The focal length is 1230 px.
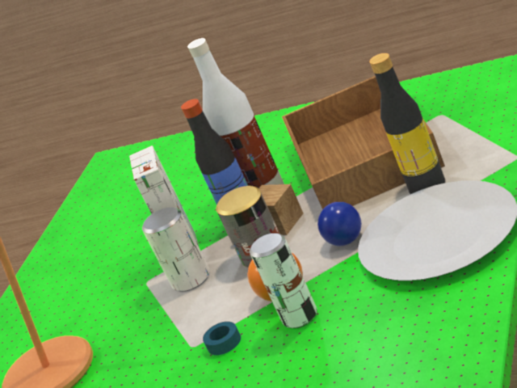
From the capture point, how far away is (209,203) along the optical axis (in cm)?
215.8

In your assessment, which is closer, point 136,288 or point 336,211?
point 336,211

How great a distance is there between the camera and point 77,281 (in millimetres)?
2102

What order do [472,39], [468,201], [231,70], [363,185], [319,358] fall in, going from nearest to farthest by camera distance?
[319,358] < [468,201] < [363,185] < [472,39] < [231,70]

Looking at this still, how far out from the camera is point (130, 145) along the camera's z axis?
8.213 ft

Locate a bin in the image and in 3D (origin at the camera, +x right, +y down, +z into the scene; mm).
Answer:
(346,143), at (154, -88, 2142)

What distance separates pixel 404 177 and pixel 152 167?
1.291ft

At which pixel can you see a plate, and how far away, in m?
(437, 229), 1.802 m

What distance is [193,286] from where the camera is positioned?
75.86 inches

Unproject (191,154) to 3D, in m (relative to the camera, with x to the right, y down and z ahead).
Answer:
(-0.127, -0.075, 2.355)

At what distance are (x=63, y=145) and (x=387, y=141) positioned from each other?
98.95 inches

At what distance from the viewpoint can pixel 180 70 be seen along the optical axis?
4.611 m

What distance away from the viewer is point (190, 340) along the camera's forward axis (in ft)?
5.948

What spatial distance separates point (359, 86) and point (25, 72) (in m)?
3.349

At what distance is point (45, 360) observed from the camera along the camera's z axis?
6.113ft

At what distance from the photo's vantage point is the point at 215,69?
1.976 meters

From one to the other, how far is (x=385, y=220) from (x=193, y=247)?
301 mm

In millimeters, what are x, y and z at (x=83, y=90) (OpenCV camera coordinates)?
(-685, -403, 4828)
